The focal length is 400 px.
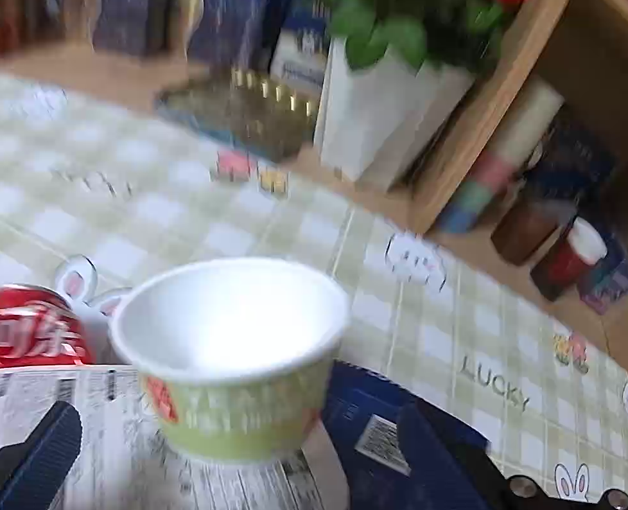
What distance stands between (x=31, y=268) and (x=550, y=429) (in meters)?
0.48

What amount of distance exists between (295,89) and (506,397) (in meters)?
0.55

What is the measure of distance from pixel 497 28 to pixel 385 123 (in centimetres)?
16.8

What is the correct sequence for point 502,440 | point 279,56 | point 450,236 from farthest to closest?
1. point 279,56
2. point 450,236
3. point 502,440

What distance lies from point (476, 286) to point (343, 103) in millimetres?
243

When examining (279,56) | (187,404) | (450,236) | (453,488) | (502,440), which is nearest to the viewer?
(453,488)

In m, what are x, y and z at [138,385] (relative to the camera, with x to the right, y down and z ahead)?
(-0.075, 0.056, 0.152)

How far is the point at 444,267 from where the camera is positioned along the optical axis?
0.40 m

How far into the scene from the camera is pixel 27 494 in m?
0.06

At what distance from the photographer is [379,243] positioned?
0.39 m

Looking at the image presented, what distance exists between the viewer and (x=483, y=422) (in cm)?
29.3

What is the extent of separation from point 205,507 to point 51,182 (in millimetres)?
305

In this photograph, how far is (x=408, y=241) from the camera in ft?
1.33

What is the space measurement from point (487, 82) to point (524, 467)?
1.220 feet

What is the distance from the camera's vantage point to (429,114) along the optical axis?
0.40 metres

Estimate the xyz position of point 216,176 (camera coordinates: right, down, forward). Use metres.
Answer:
(-0.092, -0.076, 0.366)

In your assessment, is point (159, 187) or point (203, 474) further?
point (159, 187)

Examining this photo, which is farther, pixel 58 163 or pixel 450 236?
pixel 450 236

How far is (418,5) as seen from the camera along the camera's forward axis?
297 mm

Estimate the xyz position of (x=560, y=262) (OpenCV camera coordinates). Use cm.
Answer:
(35.0, 0.1, 47.7)

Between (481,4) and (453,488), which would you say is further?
(481,4)

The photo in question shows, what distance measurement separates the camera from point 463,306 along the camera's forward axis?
14.81 inches

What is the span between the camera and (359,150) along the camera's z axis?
0.45 meters
